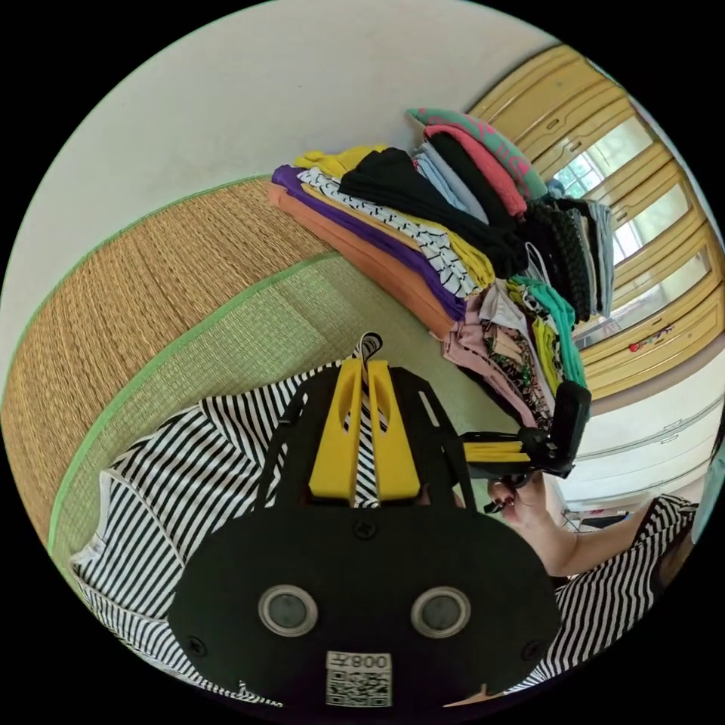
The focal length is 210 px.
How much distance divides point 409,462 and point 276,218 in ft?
1.616

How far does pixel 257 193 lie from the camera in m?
0.355

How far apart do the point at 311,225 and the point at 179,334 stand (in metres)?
0.314

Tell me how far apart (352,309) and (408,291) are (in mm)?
110

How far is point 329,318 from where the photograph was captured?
0.340m

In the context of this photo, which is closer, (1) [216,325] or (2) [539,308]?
(1) [216,325]

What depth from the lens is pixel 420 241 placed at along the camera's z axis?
1.019 ft

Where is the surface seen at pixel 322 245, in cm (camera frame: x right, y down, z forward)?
(-8.7, -24.9, 38.8)

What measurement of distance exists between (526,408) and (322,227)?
0.654 metres

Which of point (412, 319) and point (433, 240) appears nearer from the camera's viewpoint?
point (433, 240)

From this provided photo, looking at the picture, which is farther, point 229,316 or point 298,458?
point 229,316

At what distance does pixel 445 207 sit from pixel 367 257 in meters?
0.165

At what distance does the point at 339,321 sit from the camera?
0.347 m

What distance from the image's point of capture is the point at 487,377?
0.451m

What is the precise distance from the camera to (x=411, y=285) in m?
0.365

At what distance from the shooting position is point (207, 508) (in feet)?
0.580

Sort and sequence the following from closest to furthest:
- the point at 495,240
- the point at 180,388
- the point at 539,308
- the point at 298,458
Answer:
the point at 298,458, the point at 180,388, the point at 495,240, the point at 539,308

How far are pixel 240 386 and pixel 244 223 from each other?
0.324 metres

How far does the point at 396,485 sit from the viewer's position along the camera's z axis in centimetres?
6.3

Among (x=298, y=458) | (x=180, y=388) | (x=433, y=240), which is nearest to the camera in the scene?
(x=298, y=458)

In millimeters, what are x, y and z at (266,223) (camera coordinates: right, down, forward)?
(-198, -291, 343)

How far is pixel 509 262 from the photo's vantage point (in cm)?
25.5

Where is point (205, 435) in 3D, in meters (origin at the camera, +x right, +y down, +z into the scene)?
(-0.191, 0.081, 0.205)
